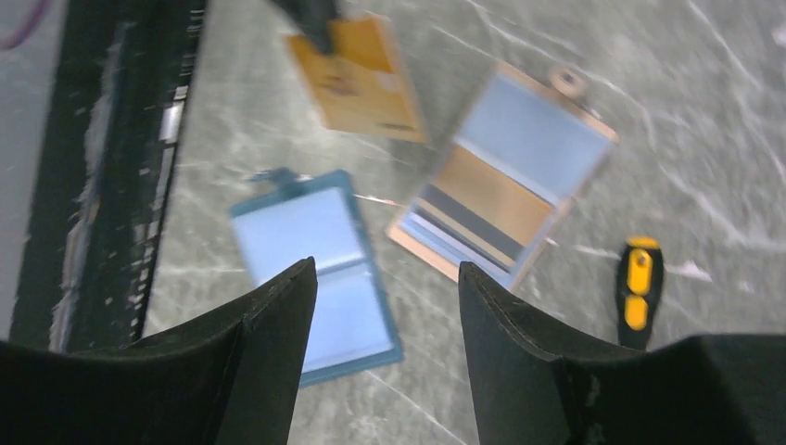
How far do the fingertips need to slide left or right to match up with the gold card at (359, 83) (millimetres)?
13 millimetres left.

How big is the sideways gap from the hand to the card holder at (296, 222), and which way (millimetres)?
75 millimetres left.

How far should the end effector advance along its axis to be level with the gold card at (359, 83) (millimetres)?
77 millimetres.

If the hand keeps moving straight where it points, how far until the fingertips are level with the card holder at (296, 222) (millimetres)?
117 millimetres.

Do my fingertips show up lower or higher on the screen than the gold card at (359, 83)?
Lower.

